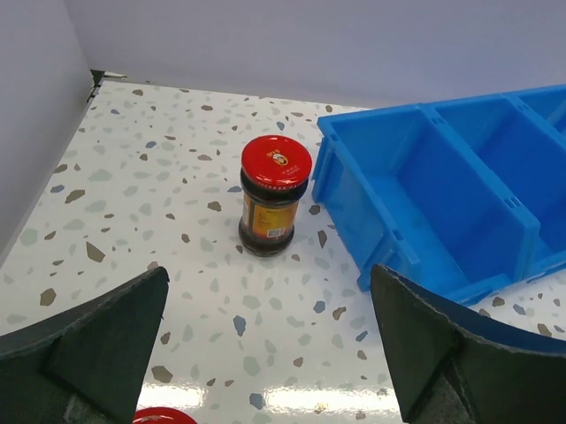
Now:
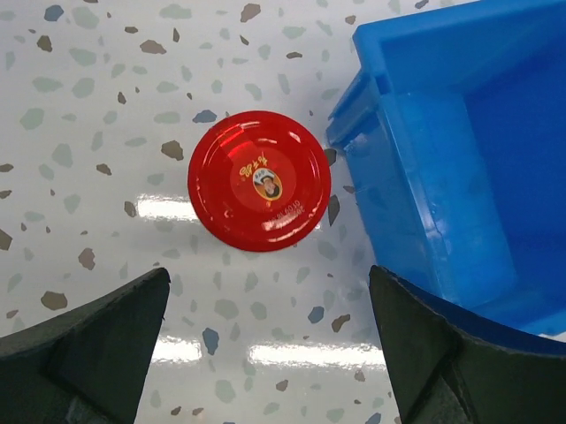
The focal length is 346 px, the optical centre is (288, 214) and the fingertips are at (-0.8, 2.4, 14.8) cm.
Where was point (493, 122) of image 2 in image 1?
[414, 182]
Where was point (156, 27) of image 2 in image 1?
[207, 149]
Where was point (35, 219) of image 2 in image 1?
[122, 244]
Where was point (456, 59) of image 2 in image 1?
[380, 145]
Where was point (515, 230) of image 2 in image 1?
[451, 242]
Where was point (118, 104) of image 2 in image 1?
[182, 184]
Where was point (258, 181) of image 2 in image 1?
[275, 158]
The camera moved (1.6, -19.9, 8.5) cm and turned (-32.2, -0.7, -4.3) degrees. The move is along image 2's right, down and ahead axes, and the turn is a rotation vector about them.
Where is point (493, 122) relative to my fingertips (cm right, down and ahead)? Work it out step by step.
In image 1: (414, 182)
Lens distortion: small
With the camera's turn undone = (414, 182) rotated by (32.2, 0.7, 4.3) degrees = (462, -38)
Parallax in y = -38 - 122 = -160 px
Pixels from centre = -38 - 214 = -252 px
Depth = (focal length * move down - pixels from centre * move ahead) / parallax = (346 * (-19.9) - (-252) * 8.5) / (-160) = (-6885.4 - (-2142)) / (-160) = -4743.4 / (-160) = 29.6 cm
Right of the camera: about 17.7 cm
Down from the camera: about -8.1 cm
Offset = (right, down, depth) - fingertips = (17.7, -8.1, 29.6) - (-0.8, 2.4, 14.8) = (18.5, -10.5, 14.8) cm
Would the fingertips close on that exact spot? no
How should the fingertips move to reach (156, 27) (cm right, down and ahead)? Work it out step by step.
In image 1: (207, 149)
Lens distortion: small
With the camera's turn undone = (207, 149) rotated by (32.2, 0.7, 4.3) degrees = (200, -115)
Parallax in y = -115 - 27 = -142 px
Pixels from centre = -115 - 214 = -329 px
Depth = (focal length * move down - pixels from centre * move ahead) / parallax = (346 * (-19.9) - (-329) * 8.5) / (-142) = (-6885.4 - (-2796.5)) / (-142) = -4088.9 / (-142) = 28.8 cm
Right of the camera: about -11.1 cm
Down from the camera: about -15.8 cm
Offset = (right, down, depth) - fingertips = (-11.1, -15.8, 28.8) - (-0.8, 2.4, 14.8) = (-10.3, -18.2, 14.0) cm
Would the fingertips close on that exact spot? no
